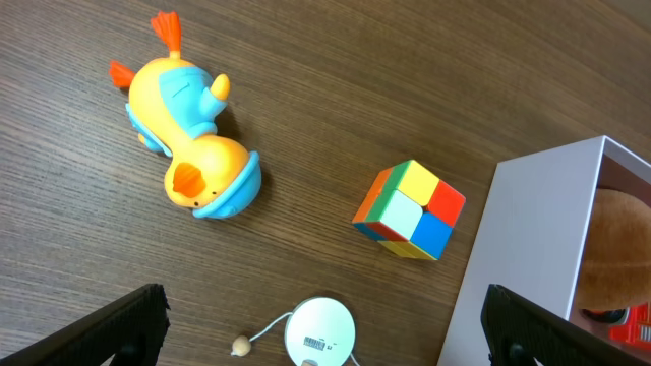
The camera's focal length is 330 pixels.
[request] If the brown plush toy near column 613, row 288 were nudged slightly to the left from the camera's view, would the brown plush toy near column 613, row 288 and the yellow-and-blue duck toy near column 177, row 98 end up closer together or further apart?
A: further apart
B: closer together
[reply] B
[request] Which side should I shove the yellow-and-blue duck toy near column 177, row 98 from, right or left, so it slides out of the frame across the closer side edge?
A: left
B: right
[reply] B
[request] Which image direction, left or right, takes a centred tool toward the brown plush toy near column 613, row 288?
A: left
B: right
[reply] B
